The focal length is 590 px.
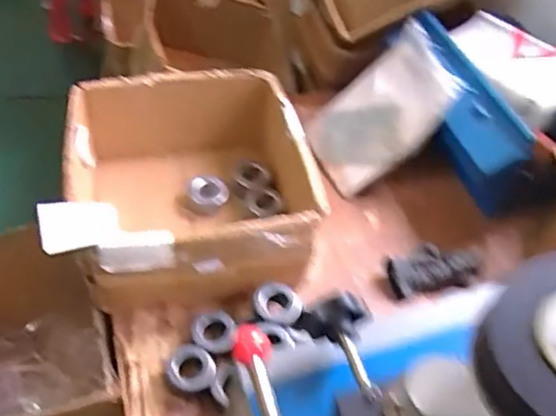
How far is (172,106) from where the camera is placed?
96.4cm

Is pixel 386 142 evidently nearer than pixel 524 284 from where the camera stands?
No

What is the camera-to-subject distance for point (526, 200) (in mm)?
955

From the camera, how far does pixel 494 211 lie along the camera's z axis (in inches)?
39.86

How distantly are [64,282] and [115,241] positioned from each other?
0.385 meters

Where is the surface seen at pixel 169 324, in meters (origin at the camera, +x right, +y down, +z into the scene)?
(-0.156, 0.168, 0.846)

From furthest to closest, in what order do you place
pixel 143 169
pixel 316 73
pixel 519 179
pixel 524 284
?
pixel 316 73 > pixel 143 169 > pixel 519 179 > pixel 524 284

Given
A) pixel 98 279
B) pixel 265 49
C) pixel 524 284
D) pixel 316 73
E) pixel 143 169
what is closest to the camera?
pixel 524 284

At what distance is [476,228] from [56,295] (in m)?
0.747

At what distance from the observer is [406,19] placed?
1.009 m

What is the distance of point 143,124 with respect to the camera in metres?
0.981

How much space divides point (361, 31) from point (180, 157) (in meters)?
0.403

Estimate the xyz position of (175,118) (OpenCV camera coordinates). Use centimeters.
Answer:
(-17.1, -15.0, 98.4)

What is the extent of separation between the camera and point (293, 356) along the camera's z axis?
603 millimetres

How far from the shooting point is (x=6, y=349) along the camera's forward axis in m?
1.092

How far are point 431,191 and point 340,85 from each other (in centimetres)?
30.1

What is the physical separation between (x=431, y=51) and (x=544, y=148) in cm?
25.0

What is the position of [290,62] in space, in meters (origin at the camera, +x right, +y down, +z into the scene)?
(0.027, -0.322, 1.301)

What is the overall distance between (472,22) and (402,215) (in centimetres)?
38.6

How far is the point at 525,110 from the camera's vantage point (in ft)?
3.062

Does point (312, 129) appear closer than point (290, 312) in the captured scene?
No

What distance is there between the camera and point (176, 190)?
3.391ft

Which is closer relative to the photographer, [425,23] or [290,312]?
[290,312]
